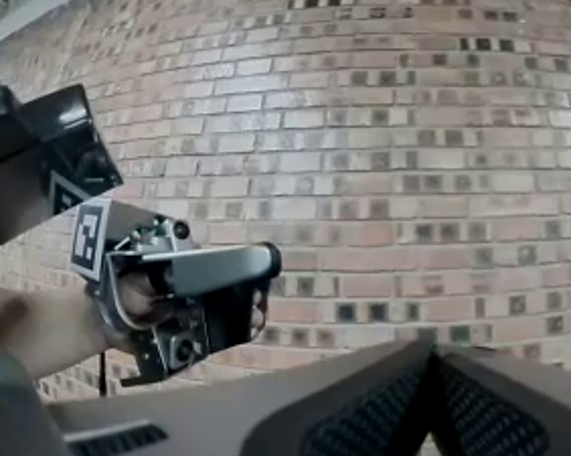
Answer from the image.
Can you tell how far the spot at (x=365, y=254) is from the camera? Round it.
~71 cm.
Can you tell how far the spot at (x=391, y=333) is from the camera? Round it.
~67 cm.
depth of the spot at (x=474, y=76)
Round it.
~64 cm.
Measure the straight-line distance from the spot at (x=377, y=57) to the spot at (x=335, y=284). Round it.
~62 cm.
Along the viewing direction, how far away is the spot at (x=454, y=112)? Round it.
~65 cm.
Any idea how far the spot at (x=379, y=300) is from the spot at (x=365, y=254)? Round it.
~11 cm.
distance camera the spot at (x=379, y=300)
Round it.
~69 cm.
